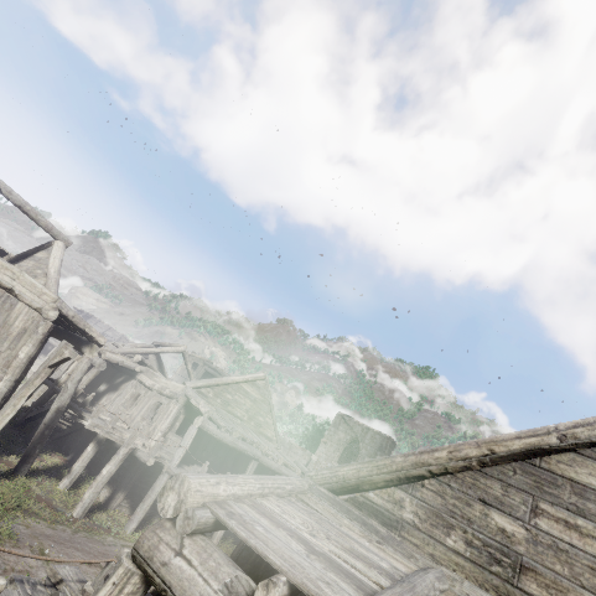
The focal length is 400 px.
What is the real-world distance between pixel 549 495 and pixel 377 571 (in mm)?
2425

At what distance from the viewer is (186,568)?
3.59 metres

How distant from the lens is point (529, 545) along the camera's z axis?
4.37m

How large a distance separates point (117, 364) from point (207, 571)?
20.7 meters

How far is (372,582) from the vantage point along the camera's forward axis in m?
3.69

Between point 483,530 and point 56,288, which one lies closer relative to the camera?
point 483,530

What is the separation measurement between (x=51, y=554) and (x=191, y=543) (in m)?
9.99

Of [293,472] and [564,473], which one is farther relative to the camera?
[293,472]

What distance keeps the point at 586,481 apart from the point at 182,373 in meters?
43.1

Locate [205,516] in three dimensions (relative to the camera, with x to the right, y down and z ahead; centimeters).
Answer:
(-92, 222, 396)

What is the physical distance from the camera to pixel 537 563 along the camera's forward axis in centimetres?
424

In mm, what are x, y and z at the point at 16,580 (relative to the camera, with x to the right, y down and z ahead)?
(-4170, 4259, 6054)

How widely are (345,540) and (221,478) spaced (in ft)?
5.42

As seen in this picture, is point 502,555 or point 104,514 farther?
point 104,514

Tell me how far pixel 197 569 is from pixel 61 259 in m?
17.7

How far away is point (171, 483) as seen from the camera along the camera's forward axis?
167 inches

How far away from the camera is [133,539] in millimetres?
15274

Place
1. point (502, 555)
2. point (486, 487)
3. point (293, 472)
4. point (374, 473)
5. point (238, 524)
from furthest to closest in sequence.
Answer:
point (293, 472)
point (374, 473)
point (486, 487)
point (502, 555)
point (238, 524)

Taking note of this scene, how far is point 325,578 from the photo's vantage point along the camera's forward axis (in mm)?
3456

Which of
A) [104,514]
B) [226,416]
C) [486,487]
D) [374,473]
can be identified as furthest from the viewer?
[226,416]

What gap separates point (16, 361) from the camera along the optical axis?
569 inches

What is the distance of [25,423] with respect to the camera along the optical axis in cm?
2144

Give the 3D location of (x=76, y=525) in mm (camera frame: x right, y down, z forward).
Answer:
(-7295, 7653, 13399)
